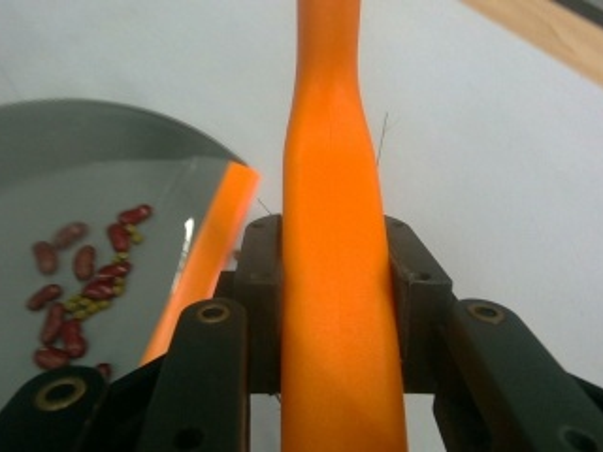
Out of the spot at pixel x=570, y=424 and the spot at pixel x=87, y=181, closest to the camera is the spot at pixel x=570, y=424.
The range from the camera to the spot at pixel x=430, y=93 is 25.2 cm.
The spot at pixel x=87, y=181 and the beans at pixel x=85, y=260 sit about 4.6 cm from each other.
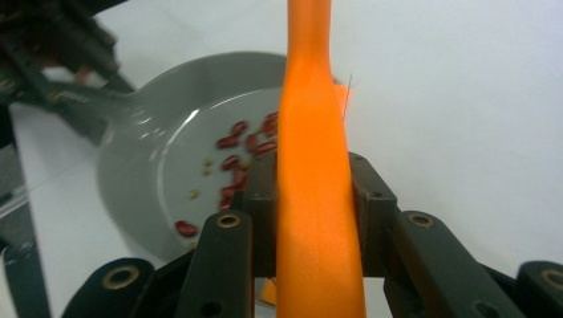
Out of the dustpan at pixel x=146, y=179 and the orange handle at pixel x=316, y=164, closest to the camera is the orange handle.
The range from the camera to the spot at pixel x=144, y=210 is 20.0 cm.
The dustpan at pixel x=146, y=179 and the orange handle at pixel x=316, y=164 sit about 16.9 cm from each other.
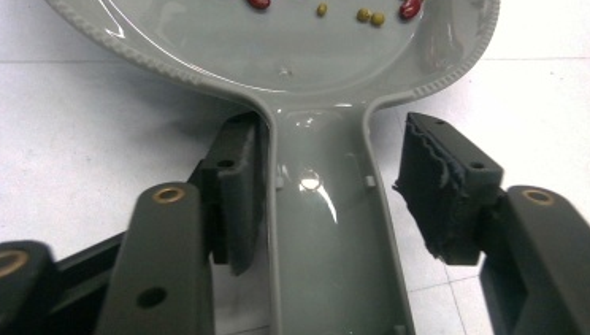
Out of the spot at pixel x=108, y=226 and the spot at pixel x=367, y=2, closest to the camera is the spot at pixel x=108, y=226.
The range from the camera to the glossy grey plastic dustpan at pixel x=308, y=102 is 9.9 cm.
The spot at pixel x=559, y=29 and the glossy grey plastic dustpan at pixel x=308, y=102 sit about 16.7 cm from each other.
